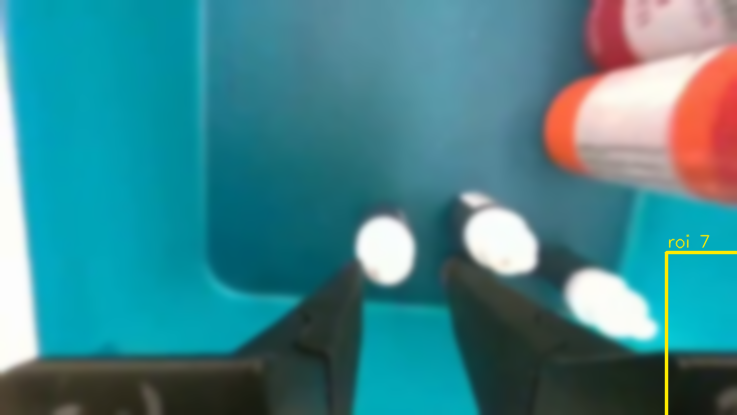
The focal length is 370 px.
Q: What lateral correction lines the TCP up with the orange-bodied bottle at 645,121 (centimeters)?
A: 5.6 cm right, roughly.
